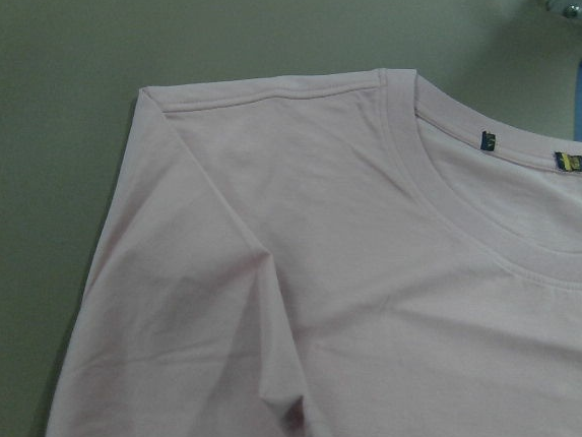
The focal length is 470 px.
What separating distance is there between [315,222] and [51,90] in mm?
149

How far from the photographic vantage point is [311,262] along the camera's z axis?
230 millimetres

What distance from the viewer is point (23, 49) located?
9.57 inches

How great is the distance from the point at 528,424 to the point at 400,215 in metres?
0.115

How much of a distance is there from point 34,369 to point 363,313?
0.144 m

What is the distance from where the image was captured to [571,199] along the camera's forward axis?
27.1 centimetres

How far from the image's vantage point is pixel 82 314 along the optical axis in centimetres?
20.3

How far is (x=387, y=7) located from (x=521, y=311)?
0.198 metres

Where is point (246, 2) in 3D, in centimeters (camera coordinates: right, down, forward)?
(-2.7, -12.8, 28.0)

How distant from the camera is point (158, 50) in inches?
10.14

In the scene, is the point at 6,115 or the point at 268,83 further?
the point at 268,83

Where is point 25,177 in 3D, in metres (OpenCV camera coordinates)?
(-0.124, -0.019, 0.220)

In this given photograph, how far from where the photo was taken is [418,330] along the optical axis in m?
0.227

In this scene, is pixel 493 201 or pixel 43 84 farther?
pixel 493 201

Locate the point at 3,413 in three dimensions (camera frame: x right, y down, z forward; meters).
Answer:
(-0.113, 0.077, 0.185)

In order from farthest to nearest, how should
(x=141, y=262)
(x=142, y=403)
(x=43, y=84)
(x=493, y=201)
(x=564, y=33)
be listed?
(x=564, y=33)
(x=493, y=201)
(x=43, y=84)
(x=141, y=262)
(x=142, y=403)

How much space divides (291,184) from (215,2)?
12.2 cm

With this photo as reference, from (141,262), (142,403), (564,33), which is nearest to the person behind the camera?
(142,403)

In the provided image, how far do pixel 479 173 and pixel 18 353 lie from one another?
0.799ft

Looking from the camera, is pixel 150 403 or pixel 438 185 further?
pixel 438 185

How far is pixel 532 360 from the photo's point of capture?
23.3 cm

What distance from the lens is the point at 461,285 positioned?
0.240 metres

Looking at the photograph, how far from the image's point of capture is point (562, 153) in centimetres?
28.0
